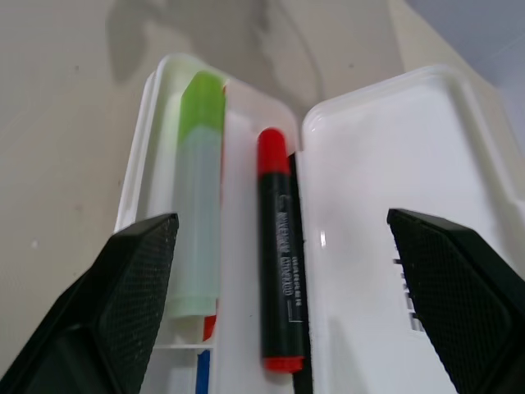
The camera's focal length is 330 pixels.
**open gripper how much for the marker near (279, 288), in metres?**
about 0.017 m

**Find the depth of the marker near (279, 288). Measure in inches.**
about 5.5 in

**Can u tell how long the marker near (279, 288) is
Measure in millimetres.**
about 122 mm

